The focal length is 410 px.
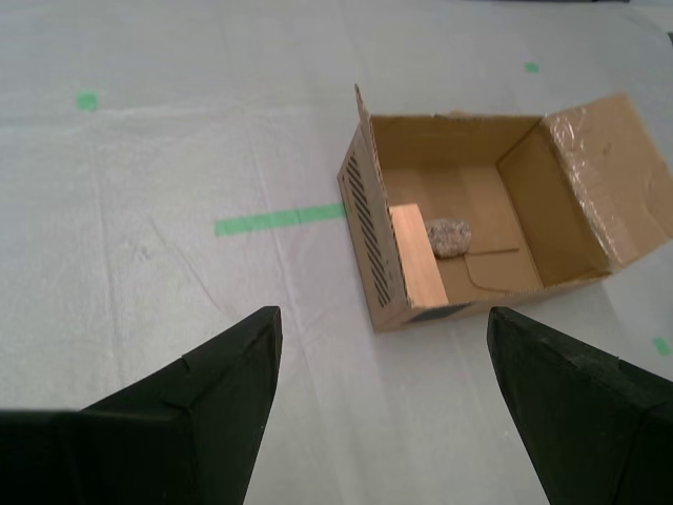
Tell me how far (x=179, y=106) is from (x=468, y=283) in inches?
16.00

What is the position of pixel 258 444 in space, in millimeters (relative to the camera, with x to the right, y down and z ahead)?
(-19, 41, 89)

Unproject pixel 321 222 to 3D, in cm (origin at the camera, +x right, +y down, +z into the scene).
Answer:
(-2.9, -3.9, 48.5)

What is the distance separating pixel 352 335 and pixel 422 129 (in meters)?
0.239

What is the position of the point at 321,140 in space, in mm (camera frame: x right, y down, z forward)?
(-31, -147, 527)

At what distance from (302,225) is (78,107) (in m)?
0.283

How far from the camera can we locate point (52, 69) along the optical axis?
1.540 ft

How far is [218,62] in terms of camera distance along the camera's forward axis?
0.533 m

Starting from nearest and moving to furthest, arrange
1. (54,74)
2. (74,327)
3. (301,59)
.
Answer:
(74,327) → (54,74) → (301,59)

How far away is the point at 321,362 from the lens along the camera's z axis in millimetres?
426

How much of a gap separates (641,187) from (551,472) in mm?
441

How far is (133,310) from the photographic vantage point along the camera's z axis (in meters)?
0.394

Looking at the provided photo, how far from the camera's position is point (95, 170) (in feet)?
1.435

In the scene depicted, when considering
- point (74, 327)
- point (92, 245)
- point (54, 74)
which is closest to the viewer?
point (74, 327)

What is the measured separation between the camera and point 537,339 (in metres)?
0.083

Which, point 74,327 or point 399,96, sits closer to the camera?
point 74,327

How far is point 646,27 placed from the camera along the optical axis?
0.819 meters

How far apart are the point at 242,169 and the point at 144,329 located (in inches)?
8.14

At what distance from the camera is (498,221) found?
1.772 ft

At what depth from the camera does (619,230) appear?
42.2cm

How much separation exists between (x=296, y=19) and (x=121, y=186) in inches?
13.90

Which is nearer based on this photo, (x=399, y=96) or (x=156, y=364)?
(x=156, y=364)

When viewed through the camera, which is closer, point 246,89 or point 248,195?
point 248,195
